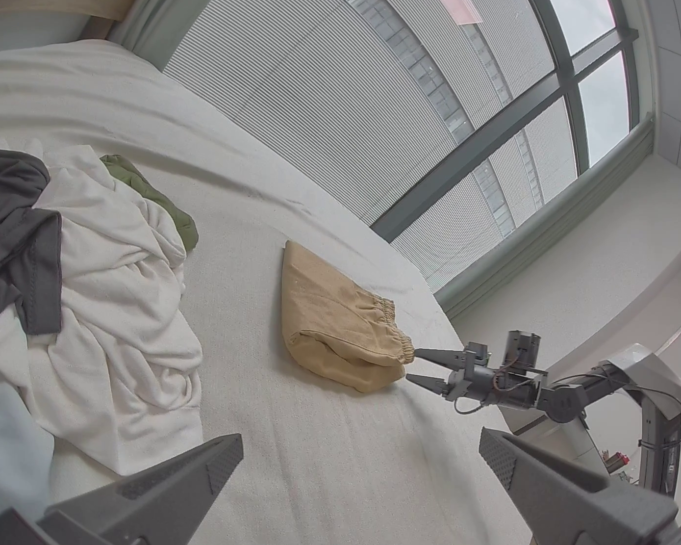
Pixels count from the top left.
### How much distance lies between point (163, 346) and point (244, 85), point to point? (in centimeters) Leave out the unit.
113.1

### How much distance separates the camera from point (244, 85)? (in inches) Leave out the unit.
35.4

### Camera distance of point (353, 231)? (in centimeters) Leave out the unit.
95.7

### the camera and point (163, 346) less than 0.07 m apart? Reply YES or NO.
NO

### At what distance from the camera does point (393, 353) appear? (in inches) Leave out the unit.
14.9

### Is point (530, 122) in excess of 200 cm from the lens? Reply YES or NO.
NO

